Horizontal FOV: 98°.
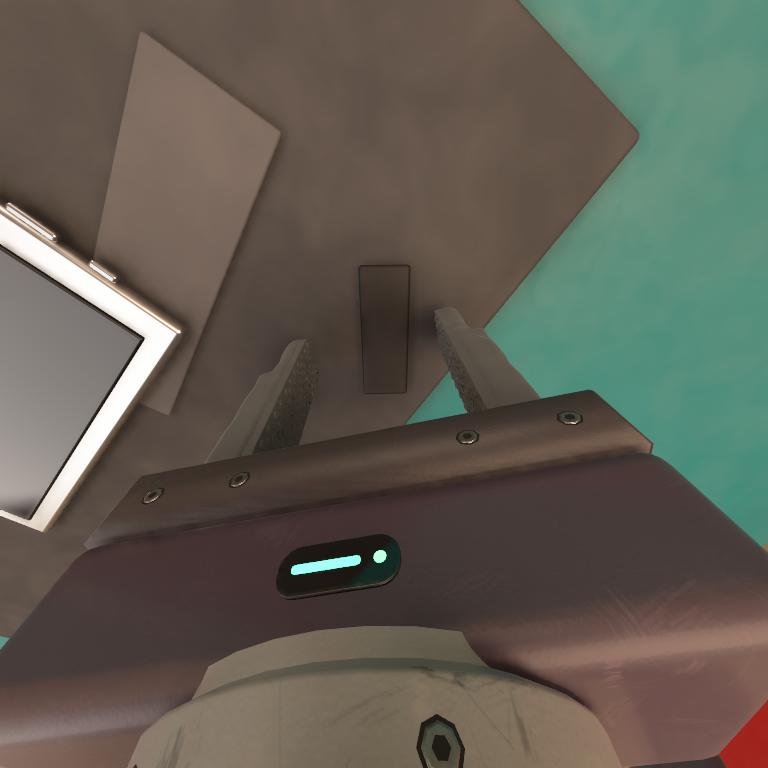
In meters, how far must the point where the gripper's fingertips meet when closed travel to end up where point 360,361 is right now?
0.025

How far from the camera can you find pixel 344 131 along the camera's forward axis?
0.149 meters

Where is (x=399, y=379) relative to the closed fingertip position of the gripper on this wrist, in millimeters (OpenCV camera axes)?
(15, 19, 24)

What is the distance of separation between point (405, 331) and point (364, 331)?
24mm

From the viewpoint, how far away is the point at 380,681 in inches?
1.23

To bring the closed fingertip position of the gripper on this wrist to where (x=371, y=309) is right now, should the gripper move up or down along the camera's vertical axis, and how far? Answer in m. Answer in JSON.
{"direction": "up", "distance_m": 0.020}

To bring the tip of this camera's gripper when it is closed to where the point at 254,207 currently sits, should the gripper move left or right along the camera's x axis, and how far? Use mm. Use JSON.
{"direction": "left", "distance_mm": 58}

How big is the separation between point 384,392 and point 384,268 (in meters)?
0.077

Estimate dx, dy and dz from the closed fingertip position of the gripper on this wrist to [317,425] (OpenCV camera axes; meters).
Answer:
(-0.041, 0.051, 0.045)

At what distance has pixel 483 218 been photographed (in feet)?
0.551

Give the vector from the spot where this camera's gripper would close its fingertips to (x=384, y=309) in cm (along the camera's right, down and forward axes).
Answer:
(0.6, -2.0, 0.2)

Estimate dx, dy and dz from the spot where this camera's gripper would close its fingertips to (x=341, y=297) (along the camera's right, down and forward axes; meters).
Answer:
(-0.019, -0.026, 0.002)

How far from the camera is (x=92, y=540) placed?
0.067m

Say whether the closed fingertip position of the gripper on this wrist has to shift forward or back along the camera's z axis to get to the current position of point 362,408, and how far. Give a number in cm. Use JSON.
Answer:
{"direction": "forward", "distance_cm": 3.9}

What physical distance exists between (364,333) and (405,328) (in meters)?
0.024

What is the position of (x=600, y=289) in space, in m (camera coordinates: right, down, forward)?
(0.129, -0.056, 0.198)

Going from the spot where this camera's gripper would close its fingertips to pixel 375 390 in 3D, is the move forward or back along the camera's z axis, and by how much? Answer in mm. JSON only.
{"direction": "forward", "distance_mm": 28}

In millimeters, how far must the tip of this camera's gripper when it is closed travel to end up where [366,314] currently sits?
18

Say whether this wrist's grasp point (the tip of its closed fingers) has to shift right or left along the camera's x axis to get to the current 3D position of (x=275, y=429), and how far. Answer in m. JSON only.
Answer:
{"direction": "left", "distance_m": 0.034}

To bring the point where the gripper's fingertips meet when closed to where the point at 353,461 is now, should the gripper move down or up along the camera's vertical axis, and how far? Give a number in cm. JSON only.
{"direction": "down", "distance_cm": 3.9}
